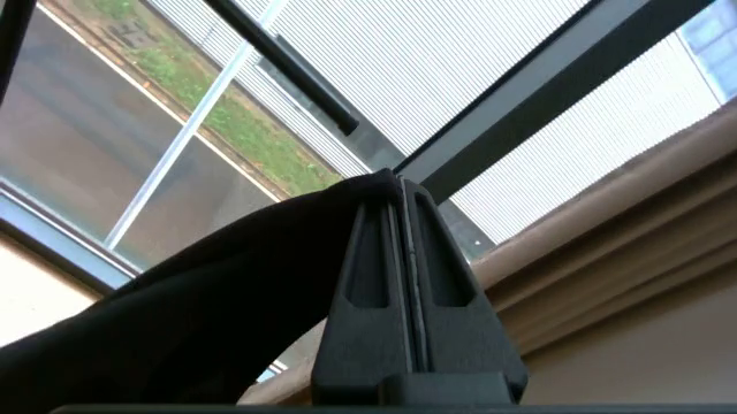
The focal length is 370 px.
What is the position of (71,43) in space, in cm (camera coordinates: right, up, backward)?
(-76.3, 42.9, -93.8)

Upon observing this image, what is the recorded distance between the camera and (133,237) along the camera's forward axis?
49.41 inches

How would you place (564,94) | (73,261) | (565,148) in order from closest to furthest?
(564,94) → (565,148) → (73,261)

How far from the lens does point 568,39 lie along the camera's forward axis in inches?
29.28

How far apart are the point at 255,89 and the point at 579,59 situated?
73.7 centimetres

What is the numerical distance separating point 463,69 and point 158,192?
96.8cm

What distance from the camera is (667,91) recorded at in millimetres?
806

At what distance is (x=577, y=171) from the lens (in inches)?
36.88

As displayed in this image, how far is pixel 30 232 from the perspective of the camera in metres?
1.095

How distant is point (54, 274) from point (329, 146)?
92.9 centimetres

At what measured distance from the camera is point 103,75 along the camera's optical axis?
0.973 m

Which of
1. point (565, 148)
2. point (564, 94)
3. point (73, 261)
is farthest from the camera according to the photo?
point (73, 261)

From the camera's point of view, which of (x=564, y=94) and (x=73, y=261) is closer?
(x=564, y=94)

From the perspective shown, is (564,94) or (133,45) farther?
(133,45)

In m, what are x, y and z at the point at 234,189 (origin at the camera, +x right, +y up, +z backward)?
(-0.399, 0.060, -1.105)

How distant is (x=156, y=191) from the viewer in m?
1.149

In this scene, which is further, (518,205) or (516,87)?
(518,205)

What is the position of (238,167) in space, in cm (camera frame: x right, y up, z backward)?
(-37.5, 12.2, -107.6)

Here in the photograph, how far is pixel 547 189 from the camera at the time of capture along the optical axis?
97.3 centimetres

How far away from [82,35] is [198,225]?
23.39 inches

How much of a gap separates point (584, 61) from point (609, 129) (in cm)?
25.8

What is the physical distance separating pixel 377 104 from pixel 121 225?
950 millimetres

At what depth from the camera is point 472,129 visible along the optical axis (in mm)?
832
